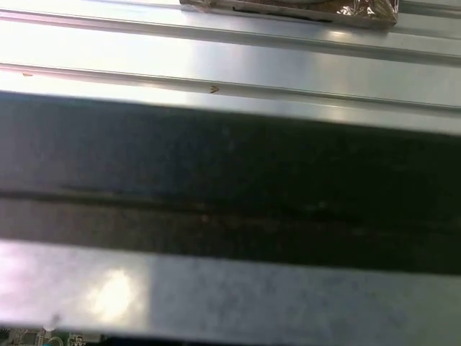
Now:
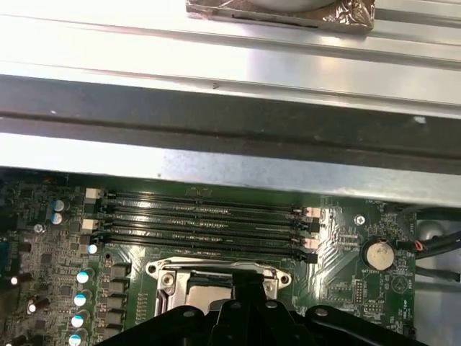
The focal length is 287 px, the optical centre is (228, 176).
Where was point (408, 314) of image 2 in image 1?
out of view
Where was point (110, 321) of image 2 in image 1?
out of view
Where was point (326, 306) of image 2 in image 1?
out of view
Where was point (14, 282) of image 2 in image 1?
out of view
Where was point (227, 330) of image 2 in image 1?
on the gripper
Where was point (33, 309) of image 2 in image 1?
out of view
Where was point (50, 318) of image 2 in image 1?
out of view
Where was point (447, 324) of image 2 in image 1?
out of view
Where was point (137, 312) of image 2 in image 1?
out of view
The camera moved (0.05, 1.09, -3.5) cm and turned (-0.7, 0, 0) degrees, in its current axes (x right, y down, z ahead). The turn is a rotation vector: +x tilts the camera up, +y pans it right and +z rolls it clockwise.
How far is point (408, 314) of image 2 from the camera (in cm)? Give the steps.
Same point in image 1: out of view, so can't triangulate
Depth ≈ 20.4 cm
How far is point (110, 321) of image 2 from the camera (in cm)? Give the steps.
Same point in image 1: out of view, so can't triangulate
Depth ≈ 19.0 cm
